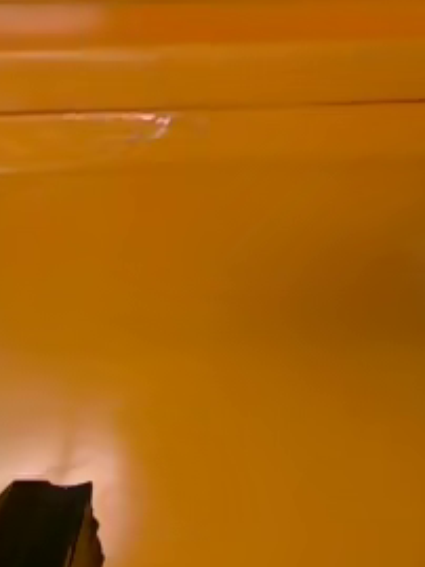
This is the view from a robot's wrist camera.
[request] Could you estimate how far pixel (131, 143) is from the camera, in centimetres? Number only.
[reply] 19.7
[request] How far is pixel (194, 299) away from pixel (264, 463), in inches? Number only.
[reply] 2.7
